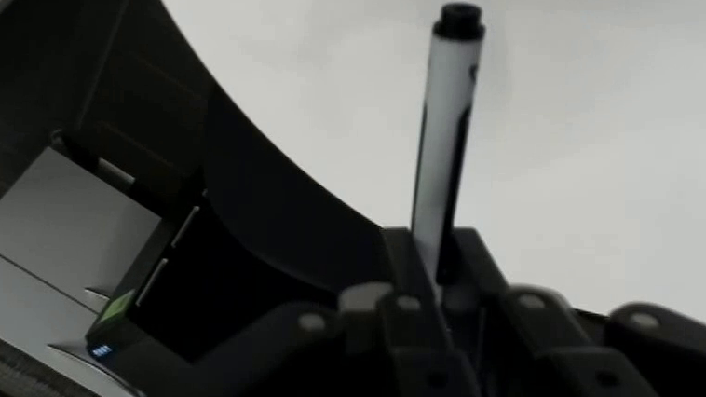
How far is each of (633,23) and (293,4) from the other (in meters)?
0.165

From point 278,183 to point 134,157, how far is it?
827 mm

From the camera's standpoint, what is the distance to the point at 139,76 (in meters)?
1.391

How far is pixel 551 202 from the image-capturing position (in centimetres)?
41.0

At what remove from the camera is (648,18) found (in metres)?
0.317

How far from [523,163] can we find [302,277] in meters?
0.639

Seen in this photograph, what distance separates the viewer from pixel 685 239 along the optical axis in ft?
1.320

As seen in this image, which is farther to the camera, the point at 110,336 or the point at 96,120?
the point at 96,120

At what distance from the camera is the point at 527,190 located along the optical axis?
1.341 ft

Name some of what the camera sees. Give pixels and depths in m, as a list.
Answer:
- pen (447,113): 0.151 m

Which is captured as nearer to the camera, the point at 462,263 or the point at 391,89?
the point at 462,263

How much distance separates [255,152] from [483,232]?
1.534 ft

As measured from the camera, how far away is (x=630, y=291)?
1.459 ft

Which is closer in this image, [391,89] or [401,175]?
[391,89]

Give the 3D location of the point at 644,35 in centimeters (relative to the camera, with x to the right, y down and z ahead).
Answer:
(13.2, -7.4, 32.3)

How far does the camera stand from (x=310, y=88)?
1.306ft

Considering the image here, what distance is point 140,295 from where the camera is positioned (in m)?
1.202

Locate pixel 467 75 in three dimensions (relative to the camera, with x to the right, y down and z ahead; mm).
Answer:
(24, -26, 147)
